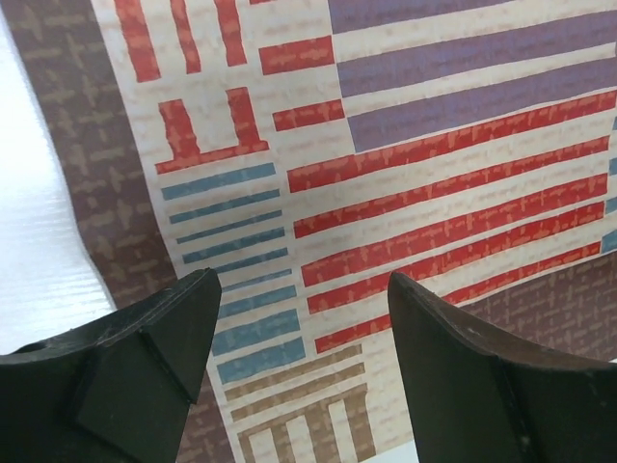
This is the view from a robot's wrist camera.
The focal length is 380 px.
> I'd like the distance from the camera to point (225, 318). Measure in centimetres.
about 18.5 cm
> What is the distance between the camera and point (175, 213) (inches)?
about 6.5 in
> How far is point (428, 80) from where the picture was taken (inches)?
about 7.0 in
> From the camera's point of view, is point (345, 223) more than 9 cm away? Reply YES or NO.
YES
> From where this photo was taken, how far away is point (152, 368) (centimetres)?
about 9.4 cm
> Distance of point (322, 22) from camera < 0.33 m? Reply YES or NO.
YES
